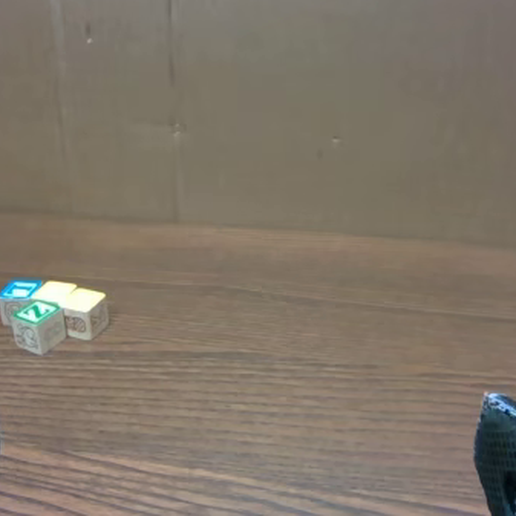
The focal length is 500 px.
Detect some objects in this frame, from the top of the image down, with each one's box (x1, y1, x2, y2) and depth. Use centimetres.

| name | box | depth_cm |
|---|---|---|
| wooden alphabet block | [32, 280, 77, 305] | 43.4 |
| wooden alphabet block | [61, 288, 109, 340] | 41.0 |
| wooden alphabet block | [12, 300, 66, 355] | 39.6 |

